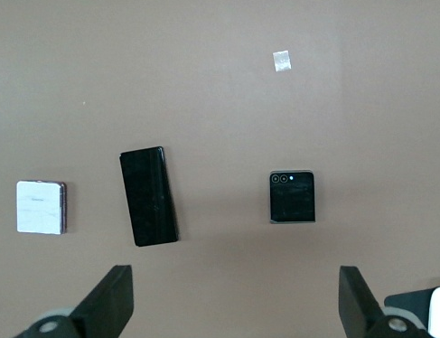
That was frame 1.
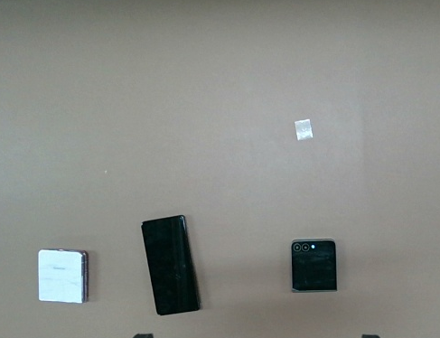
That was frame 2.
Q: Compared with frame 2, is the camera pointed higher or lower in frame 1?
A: lower
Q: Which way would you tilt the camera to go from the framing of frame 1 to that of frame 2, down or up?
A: up
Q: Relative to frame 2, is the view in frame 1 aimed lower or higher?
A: lower
